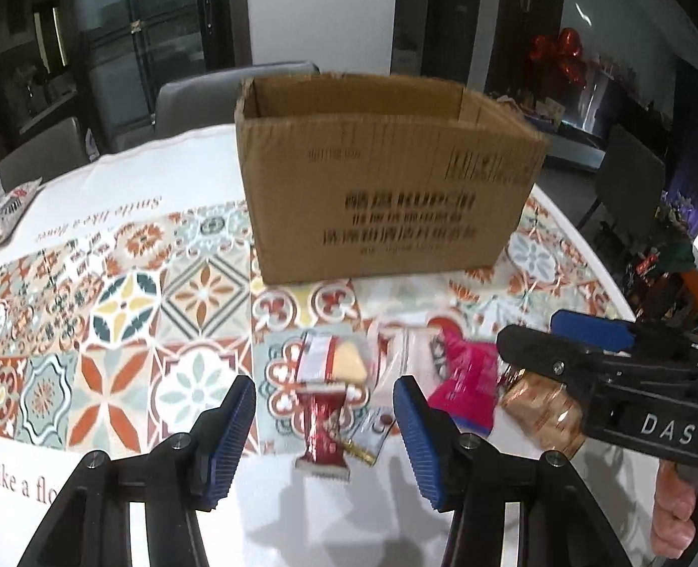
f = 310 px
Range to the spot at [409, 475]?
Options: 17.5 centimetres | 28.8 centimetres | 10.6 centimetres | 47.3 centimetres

17.5 centimetres

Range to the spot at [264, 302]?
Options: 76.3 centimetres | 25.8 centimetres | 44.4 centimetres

25.8 centimetres

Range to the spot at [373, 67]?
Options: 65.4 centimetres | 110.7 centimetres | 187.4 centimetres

110.7 centimetres

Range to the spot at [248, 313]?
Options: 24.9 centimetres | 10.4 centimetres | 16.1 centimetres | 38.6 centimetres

24.9 centimetres

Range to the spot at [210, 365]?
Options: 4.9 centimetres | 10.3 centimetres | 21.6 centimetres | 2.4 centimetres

21.6 centimetres

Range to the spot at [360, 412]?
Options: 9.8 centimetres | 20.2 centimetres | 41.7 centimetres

20.2 centimetres

